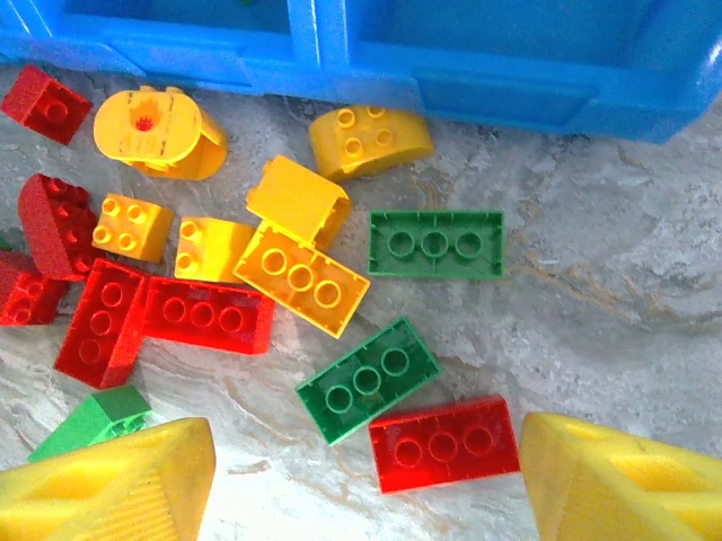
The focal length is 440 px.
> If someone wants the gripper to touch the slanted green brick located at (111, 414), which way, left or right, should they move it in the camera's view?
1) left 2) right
1
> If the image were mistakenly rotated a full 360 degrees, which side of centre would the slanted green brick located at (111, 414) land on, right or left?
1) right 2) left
2
